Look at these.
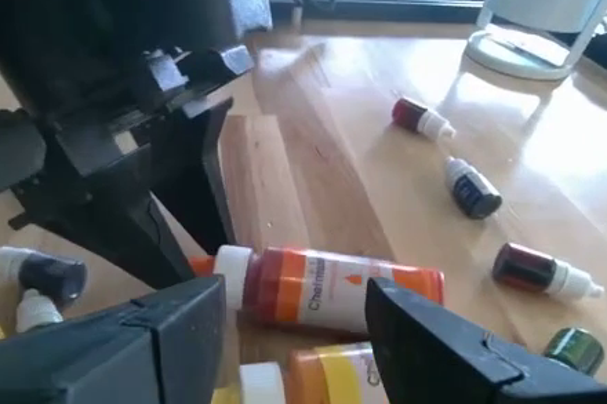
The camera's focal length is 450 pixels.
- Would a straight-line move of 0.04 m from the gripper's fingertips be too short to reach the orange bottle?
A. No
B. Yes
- B. Yes
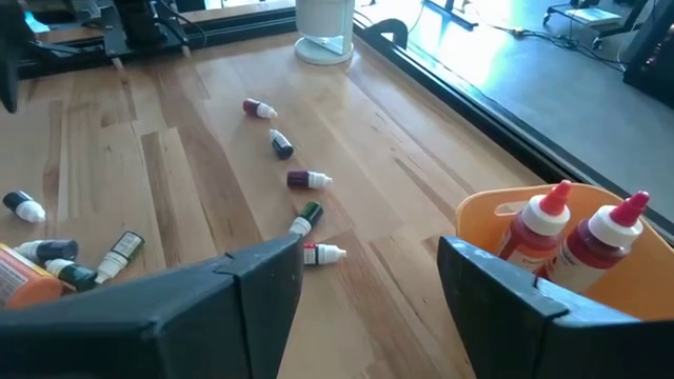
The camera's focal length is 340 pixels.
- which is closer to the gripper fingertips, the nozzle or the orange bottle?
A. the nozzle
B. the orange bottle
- A. the nozzle
